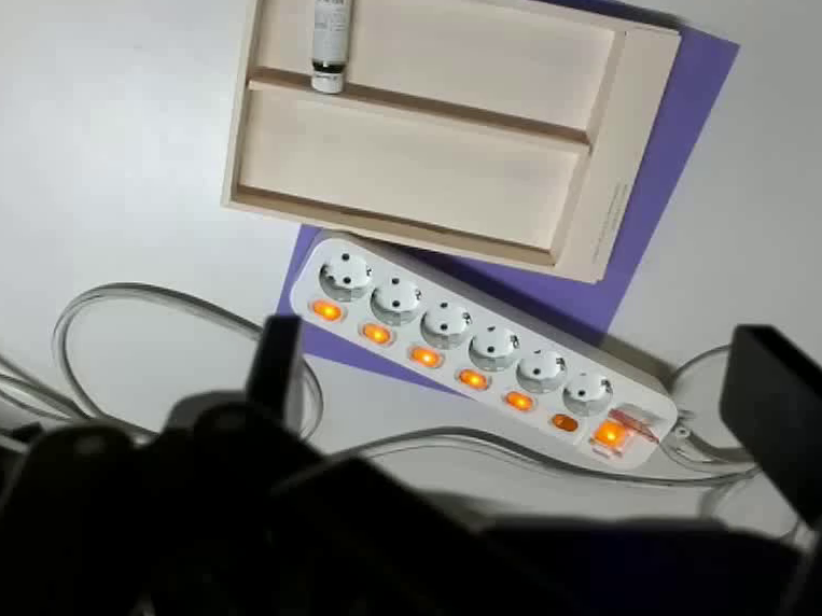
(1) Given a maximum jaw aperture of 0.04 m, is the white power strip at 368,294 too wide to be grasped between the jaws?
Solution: Yes.
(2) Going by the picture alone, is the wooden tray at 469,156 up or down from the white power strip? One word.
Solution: Up.
